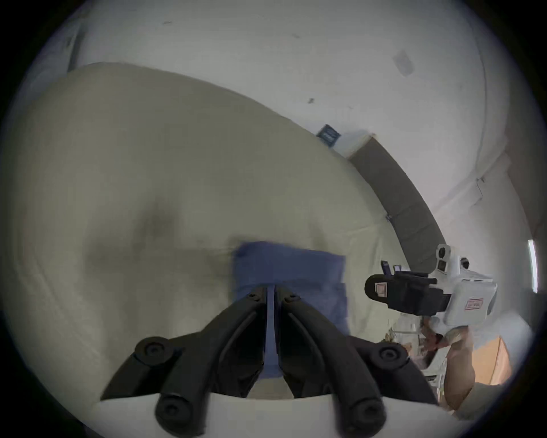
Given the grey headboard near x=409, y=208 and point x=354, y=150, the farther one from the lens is point x=354, y=150.
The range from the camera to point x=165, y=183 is 20.2 cm.
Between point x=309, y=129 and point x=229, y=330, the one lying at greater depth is point x=309, y=129.
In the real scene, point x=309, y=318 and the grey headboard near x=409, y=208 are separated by 109.0 cm, point to point.
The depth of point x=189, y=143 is 27.1 cm.
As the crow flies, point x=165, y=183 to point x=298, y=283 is 25.7 cm.
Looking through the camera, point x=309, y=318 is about 6.9 cm away.
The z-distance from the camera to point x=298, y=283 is 24.5 cm.
